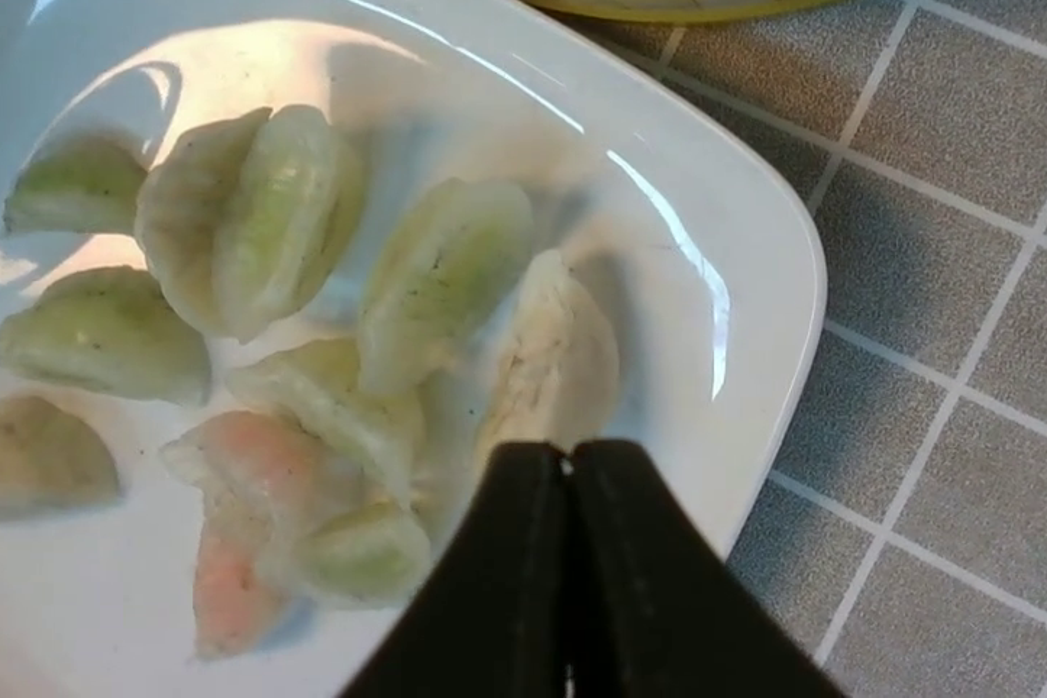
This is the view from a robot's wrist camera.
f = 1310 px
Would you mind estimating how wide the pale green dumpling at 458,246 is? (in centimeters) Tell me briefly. Something like 3.1 centimetres.
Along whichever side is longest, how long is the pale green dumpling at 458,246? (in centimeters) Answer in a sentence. I'd say 5.9 centimetres.
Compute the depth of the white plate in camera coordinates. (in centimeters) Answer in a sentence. That's 36.1 centimetres.
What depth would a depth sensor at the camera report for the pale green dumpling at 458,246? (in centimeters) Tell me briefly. Estimated at 31.5 centimetres.
